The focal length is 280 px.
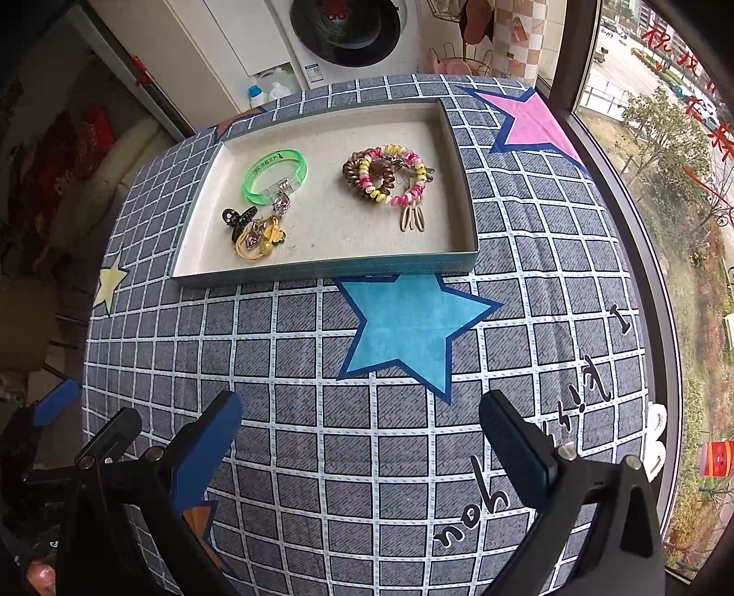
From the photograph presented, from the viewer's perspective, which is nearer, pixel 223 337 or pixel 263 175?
pixel 223 337

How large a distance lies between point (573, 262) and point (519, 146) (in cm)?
15.2

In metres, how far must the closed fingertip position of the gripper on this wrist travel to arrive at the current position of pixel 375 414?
0.086

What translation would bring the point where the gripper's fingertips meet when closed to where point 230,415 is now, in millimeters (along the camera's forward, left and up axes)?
(-30, 52, -4)

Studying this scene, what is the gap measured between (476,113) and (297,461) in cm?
42.8

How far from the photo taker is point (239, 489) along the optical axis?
206 millimetres

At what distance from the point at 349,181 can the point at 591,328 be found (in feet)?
0.852

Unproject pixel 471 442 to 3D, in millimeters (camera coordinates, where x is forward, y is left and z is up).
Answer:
(183, -84, -96)

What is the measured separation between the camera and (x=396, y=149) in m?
0.239

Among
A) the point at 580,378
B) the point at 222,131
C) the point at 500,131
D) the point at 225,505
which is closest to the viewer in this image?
the point at 580,378

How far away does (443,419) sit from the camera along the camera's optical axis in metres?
0.193

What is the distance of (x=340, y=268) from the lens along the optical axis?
22.0 centimetres

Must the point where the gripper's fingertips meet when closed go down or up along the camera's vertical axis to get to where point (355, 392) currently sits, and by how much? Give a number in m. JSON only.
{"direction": "down", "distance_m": 0.025}

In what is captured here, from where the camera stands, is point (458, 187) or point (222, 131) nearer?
point (458, 187)

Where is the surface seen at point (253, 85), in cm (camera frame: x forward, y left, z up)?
(95.7, 50.7, 109.4)

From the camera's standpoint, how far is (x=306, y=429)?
0.211 metres

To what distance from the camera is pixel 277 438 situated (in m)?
0.213

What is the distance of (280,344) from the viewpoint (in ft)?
0.774

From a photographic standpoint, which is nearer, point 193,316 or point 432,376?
point 432,376

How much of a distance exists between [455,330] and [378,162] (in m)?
0.169

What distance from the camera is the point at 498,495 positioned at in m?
0.165

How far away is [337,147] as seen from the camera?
11.21 inches

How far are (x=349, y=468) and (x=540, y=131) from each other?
42.6 centimetres

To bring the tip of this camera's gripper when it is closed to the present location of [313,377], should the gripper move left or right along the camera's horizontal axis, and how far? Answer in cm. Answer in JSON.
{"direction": "left", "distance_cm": 3.8}

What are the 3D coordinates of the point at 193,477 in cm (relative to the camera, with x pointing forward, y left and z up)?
(6.7, 5.3, -5.2)

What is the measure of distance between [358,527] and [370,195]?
0.287 metres

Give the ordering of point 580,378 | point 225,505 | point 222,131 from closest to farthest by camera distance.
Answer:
point 580,378 < point 225,505 < point 222,131
